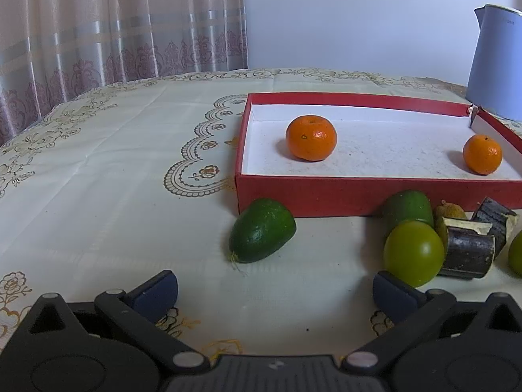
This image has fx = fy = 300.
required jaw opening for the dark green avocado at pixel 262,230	3 centimeters
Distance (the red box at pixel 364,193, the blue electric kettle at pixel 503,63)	51 centimeters
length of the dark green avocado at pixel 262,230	4 centimeters
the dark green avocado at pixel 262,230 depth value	16 centimeters
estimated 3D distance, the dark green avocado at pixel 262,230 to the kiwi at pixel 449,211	12 centimeters
